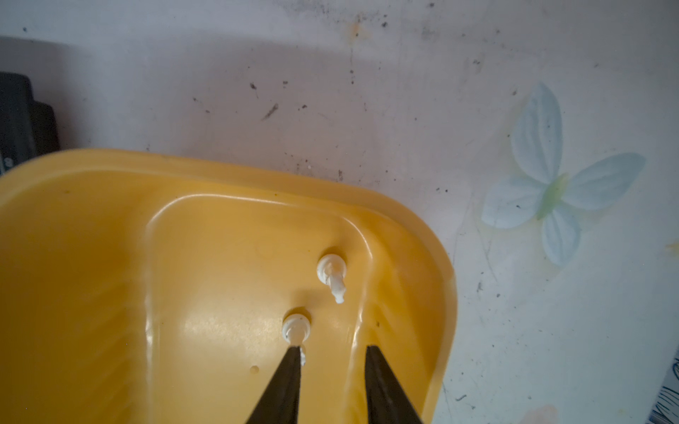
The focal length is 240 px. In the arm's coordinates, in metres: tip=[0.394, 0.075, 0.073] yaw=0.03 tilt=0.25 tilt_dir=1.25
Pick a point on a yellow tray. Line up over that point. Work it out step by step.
Yellow tray: at (159, 255)
Going straight down, the gripper lands at: (322, 288)
Error right in the picture ≈ -0.090 m
Error up in the picture ≈ 0.026 m
Picture right, in the arm's axes = (cos(yaw), sin(yaw)) = (cos(0.03), sin(0.03)) = (1.000, 0.030)
Picture up, in the arm's axes = (-sin(yaw), cos(yaw)) = (-0.030, 1.000)
Move = error right × picture right + error up × picture up = -0.090 × (1.000, 0.030) + 0.026 × (-0.030, 1.000) = (-0.091, 0.023) m
New position = tip + move = (0.394, 0.075) + (-0.091, 0.023) = (0.303, 0.098) m
Length of the move = √((-0.091)² + 0.023²) = 0.094 m
Already lined up (within 0.02 m)? 0.094 ≥ 0.02, so no
